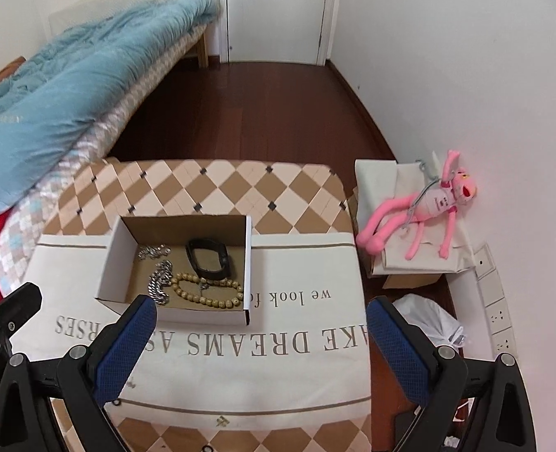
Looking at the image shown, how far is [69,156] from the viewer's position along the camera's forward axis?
0.44 m

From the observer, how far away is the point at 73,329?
257 millimetres

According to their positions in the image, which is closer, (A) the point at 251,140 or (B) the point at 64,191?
(B) the point at 64,191

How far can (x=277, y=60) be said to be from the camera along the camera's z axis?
1.92 meters

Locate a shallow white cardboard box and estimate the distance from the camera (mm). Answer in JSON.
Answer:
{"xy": [115, 262], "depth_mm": 277}

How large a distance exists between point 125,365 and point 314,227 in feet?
1.14

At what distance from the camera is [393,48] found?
0.93 meters

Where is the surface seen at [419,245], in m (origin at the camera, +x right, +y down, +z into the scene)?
(0.431, 0.058, 0.691)

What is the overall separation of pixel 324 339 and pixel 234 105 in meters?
1.46

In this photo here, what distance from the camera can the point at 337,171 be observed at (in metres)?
1.16

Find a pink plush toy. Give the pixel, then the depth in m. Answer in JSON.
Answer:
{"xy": [424, 208], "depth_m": 0.708}

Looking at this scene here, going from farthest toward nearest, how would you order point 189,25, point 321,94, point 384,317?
point 321,94 → point 189,25 → point 384,317

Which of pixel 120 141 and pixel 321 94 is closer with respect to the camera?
pixel 120 141

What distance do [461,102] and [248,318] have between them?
0.89 metres

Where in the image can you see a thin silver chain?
(154, 252)

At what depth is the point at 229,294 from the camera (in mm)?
319

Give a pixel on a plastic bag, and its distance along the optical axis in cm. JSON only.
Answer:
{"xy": [428, 320], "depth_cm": 61.2}

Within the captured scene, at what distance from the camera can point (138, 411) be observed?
0.707ft

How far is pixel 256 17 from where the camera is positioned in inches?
60.87

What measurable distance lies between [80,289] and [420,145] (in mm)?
1151

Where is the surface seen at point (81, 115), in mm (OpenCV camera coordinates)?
(-455, -260, 422)

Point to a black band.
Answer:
(210, 260)

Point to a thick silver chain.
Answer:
[160,285]
